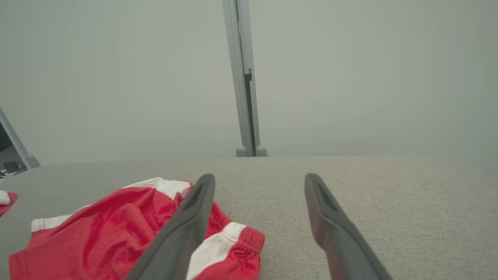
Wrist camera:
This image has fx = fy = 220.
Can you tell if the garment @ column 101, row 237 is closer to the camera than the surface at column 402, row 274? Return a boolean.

False

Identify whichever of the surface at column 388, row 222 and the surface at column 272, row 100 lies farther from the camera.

The surface at column 272, row 100.

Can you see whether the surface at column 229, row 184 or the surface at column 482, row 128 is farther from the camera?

The surface at column 482, row 128.

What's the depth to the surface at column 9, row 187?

47.5 cm.

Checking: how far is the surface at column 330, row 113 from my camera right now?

72.2 cm.

